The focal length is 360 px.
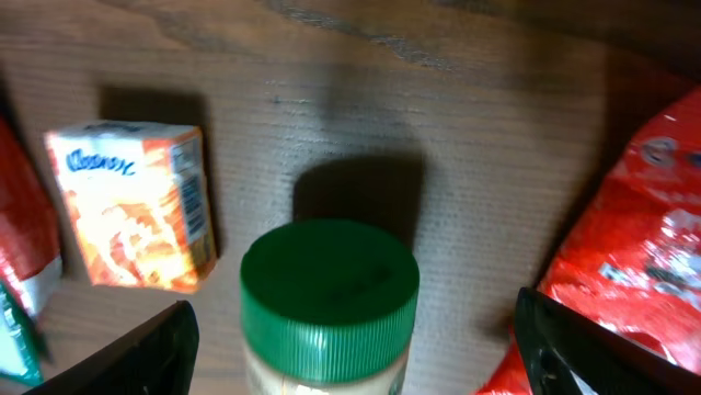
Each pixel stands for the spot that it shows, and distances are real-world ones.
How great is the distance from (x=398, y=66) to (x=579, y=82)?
6.4 cm

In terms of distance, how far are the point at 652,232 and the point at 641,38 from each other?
0.206 feet

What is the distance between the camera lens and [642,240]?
111 mm

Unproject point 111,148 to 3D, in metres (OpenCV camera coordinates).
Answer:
(-0.089, -0.018, 0.133)

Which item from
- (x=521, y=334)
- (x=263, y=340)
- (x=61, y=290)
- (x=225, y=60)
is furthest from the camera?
(x=61, y=290)

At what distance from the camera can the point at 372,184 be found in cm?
15.2

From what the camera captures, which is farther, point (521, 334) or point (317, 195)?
point (317, 195)

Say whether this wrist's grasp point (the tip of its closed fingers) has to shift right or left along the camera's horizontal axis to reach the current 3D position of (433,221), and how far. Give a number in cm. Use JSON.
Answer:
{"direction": "right", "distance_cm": 3.7}

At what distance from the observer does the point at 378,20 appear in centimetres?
12.5

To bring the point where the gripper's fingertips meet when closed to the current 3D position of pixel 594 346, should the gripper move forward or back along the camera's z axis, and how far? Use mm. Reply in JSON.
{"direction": "back", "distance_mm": 31}

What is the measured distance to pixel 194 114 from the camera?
152mm

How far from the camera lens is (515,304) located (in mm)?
165

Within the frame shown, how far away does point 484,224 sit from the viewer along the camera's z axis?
5.94 inches

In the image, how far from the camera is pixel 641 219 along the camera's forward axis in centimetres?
11.0

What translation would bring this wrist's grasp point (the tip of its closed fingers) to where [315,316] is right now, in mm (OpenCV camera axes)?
(-9, 1, 12)

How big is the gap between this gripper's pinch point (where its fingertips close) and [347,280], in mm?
26

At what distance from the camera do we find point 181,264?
0.506 feet

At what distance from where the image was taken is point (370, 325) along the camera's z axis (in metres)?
0.107

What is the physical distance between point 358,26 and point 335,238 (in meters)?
0.078

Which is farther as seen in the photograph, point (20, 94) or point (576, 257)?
point (20, 94)

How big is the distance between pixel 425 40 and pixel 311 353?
4.38 inches

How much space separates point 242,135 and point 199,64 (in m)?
0.032

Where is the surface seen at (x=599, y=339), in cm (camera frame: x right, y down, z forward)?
(4.6, 2.6, 6.5)

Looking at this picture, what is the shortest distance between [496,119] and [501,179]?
2.5 centimetres

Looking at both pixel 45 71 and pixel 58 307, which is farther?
pixel 58 307

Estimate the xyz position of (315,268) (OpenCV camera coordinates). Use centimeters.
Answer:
(-1.1, 2.5, 12.4)

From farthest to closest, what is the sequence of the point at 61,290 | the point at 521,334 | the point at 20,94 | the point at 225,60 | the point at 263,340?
1. the point at 61,290
2. the point at 20,94
3. the point at 225,60
4. the point at 263,340
5. the point at 521,334
